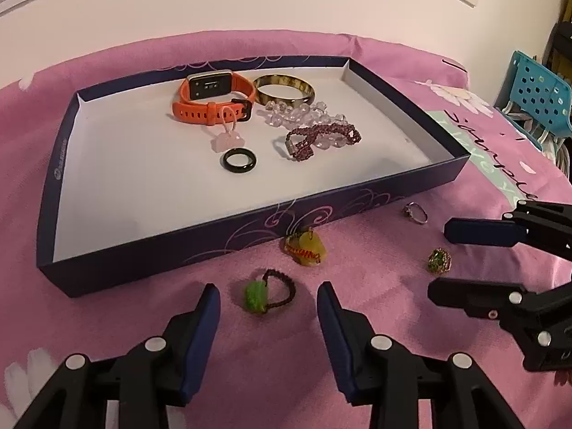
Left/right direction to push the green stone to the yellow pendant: left.
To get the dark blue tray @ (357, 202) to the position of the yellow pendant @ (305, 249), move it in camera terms 0.033m left, 0.025m down and 0.016m back.
